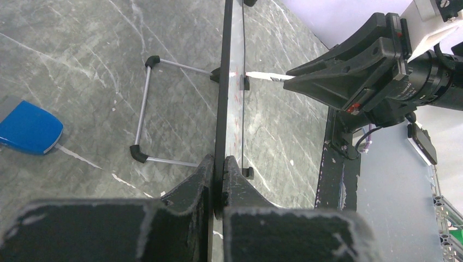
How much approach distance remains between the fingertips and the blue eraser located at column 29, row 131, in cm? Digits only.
5.7
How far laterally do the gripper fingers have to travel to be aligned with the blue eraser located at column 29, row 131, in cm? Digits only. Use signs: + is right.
-18.5
